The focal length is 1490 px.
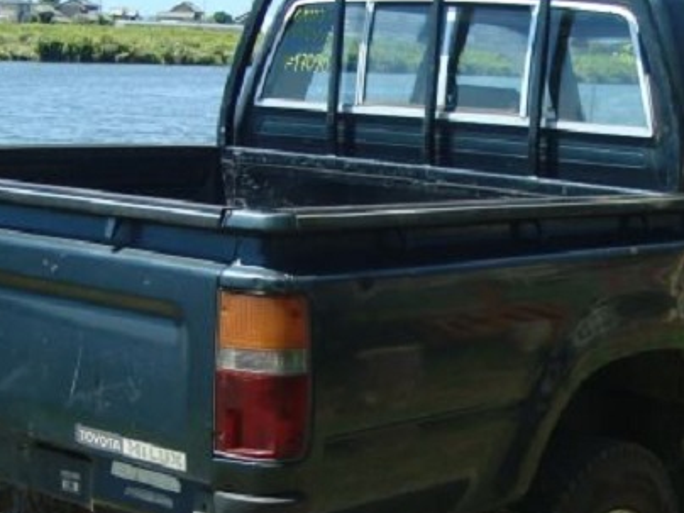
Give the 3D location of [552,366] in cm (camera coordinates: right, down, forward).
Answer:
(55, 28, 383)

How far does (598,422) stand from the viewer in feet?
14.8

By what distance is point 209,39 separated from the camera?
76.9m

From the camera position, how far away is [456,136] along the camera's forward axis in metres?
5.13

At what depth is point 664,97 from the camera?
4620mm

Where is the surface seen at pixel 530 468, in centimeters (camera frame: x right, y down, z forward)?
(48, 54, 378)

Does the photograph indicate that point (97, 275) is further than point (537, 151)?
No

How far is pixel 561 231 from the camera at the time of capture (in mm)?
3899

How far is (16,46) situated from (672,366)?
63.7 meters

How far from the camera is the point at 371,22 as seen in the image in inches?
215

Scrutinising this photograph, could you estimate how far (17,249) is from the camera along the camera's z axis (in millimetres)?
3557

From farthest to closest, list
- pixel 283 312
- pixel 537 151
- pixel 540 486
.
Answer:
1. pixel 537 151
2. pixel 540 486
3. pixel 283 312

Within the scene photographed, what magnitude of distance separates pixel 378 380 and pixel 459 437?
0.35m

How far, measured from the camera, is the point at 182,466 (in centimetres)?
326

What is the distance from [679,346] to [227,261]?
1711mm

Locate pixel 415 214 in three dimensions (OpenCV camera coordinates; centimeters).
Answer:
(17, -10, 341)

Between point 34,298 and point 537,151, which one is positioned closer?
point 34,298

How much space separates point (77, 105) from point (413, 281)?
100 ft

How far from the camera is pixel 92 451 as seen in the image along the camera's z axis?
345cm

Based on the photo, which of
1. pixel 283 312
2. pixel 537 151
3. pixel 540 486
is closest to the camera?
pixel 283 312

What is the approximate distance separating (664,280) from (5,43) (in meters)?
65.2

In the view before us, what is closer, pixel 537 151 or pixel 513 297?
pixel 513 297

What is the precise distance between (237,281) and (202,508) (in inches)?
20.5
